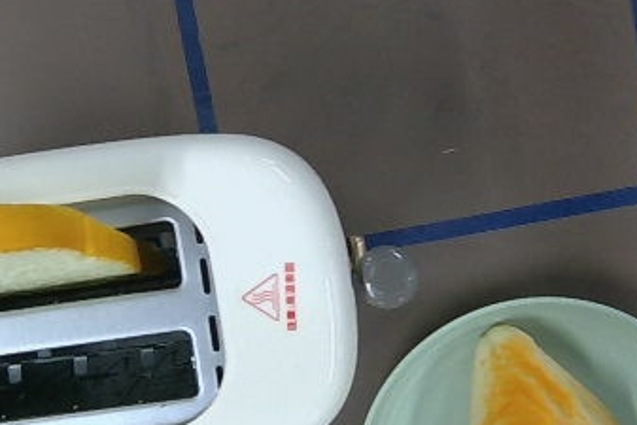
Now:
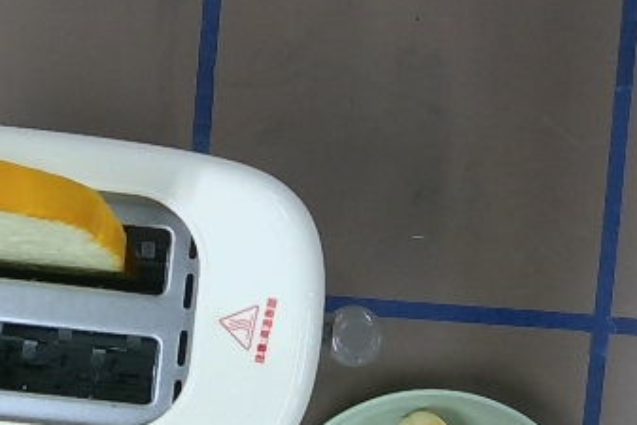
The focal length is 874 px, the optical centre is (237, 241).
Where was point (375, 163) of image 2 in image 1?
[387, 87]
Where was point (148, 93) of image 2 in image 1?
[141, 81]
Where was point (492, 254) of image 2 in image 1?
[533, 147]
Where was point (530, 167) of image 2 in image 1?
[550, 47]
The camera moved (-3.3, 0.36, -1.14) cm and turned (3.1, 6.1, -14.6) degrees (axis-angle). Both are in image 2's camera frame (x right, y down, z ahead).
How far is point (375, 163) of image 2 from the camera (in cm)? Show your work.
Match in image 1: (387, 87)
Lens distortion: small
Corrected for the turn = (387, 87) rotated by (-3.1, -6.1, 14.6) degrees = (320, 167)
Shift in x = 320 - 375 = -55 px
Pixels from centre = 320 - 237 = 83 px
Depth = (focal length * move right - pixels from centre * move ahead) / shift = (874 * (-3.3) - 83 * (-1.14)) / (-55) = (-2884.2 - (-94.62)) / (-55) = -2789.58 / (-55) = 50.7 cm
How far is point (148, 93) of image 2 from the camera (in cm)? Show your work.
Match in image 1: (141, 81)
Lens distortion: small
Corrected for the turn = (141, 81) rotated by (-3.1, -6.1, 14.6) degrees = (86, 96)
Shift in x = 86 - 148 = -62 px
Pixels from centre = 86 - 237 = -151 px
Depth = (focal length * move right - pixels from centre * move ahead) / shift = (874 * (-3.3) - (-151) * (-1.14)) / (-62) = (-2884.2 - 172.14) / (-62) = -3056.34 / (-62) = 49.3 cm
